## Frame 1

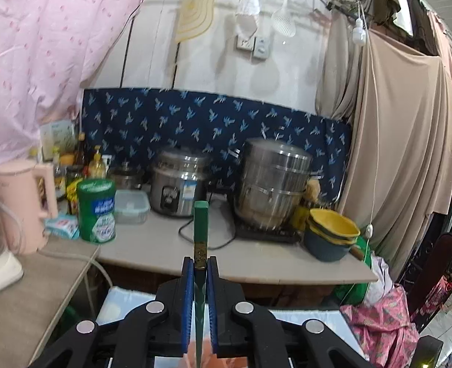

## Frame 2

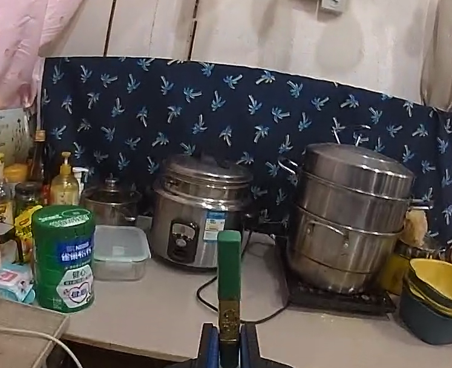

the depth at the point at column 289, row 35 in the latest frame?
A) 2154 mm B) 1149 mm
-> B
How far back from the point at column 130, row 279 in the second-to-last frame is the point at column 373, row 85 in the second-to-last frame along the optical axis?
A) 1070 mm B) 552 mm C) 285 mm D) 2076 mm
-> C
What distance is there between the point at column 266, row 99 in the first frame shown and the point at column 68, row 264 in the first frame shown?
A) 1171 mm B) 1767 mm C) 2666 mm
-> A
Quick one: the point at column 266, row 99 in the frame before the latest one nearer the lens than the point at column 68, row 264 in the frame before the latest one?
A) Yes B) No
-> B
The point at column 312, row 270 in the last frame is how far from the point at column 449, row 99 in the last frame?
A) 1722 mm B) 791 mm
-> B
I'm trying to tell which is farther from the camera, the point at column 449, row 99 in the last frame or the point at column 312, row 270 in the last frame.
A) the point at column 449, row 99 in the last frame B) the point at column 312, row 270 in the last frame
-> A
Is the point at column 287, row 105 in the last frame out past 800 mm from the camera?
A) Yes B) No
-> A
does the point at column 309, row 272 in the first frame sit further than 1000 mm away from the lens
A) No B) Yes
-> A
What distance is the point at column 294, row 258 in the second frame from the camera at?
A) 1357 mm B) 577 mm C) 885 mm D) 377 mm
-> C
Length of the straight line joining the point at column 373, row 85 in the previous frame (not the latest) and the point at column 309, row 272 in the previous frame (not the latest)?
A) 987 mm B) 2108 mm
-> A
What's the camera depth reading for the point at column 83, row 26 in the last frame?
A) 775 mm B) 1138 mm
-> B
